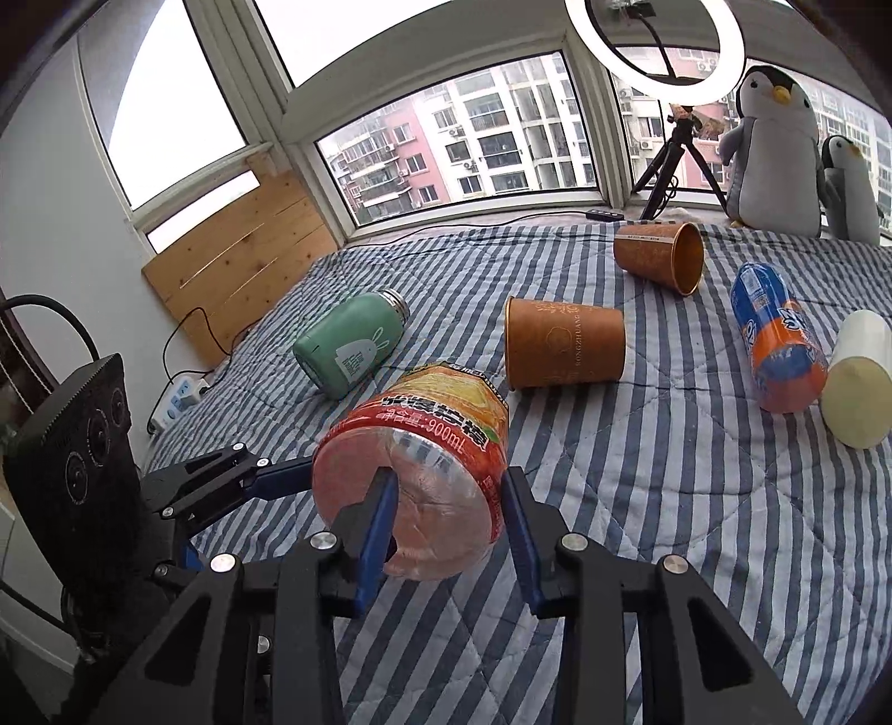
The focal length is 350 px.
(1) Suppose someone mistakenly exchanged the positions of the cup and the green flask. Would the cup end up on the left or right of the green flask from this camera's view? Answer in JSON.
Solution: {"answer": "left"}
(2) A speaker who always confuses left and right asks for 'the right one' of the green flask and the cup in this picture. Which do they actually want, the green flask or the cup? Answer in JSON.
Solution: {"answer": "the green flask"}
